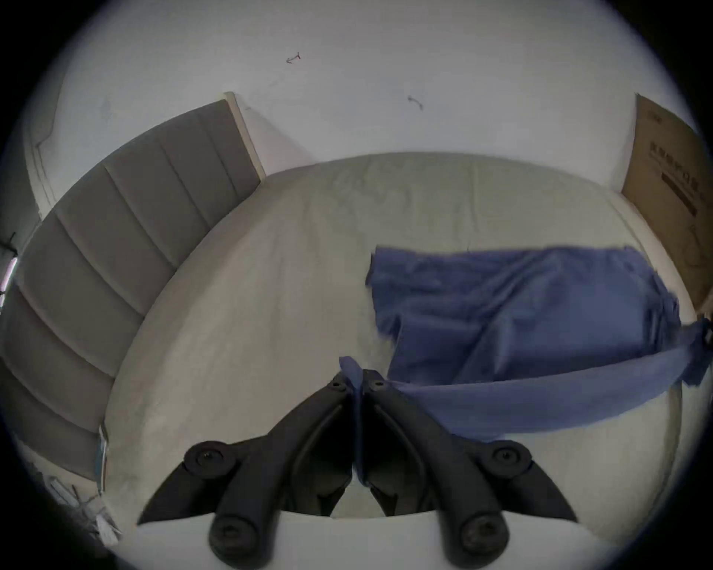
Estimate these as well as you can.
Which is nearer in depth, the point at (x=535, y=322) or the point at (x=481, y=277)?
The point at (x=535, y=322).
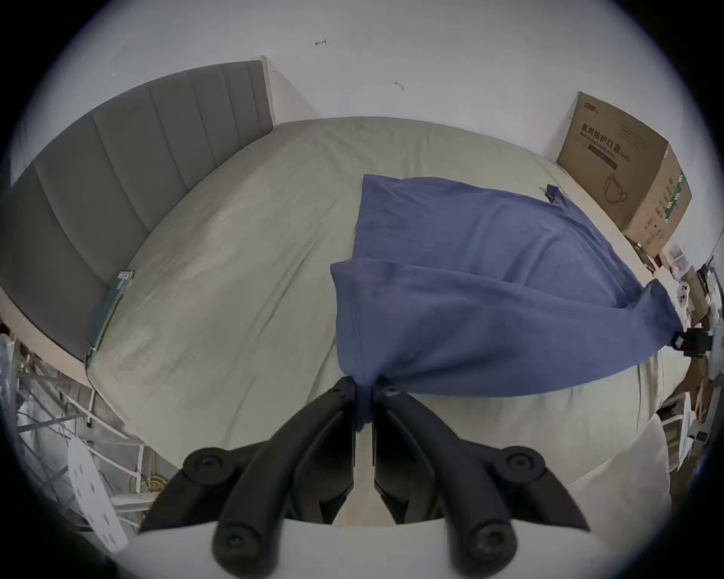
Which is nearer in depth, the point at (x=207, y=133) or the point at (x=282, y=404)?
The point at (x=282, y=404).
